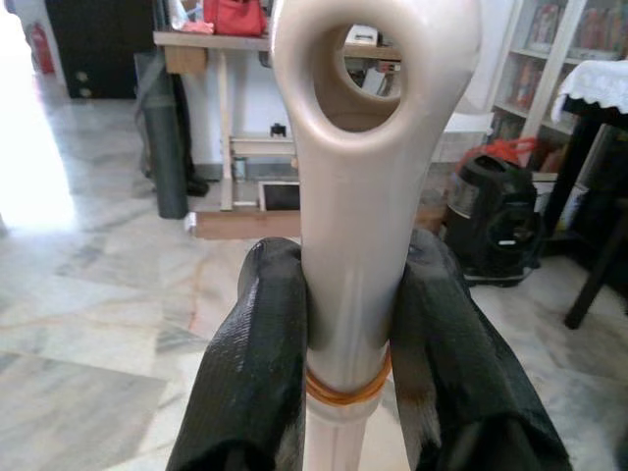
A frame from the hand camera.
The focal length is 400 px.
Q1. Camera-to-point column 323, row 113 range?
A1. 6.5 centimeters.

Q2. Camera-to-point column 410, row 313 range?
A2. 7.4 centimeters.

Q3. Camera-to-point column 178, row 393 range?
A3. 96.0 centimeters.

Q4. Camera-to-point column 57, row 396 range?
A4. 92.9 centimeters.

Q5. Camera-to-point column 72, row 412 range?
A5. 90.3 centimeters.

Q6. Camera-to-point column 394, row 300 range?
A6. 8.3 centimeters.

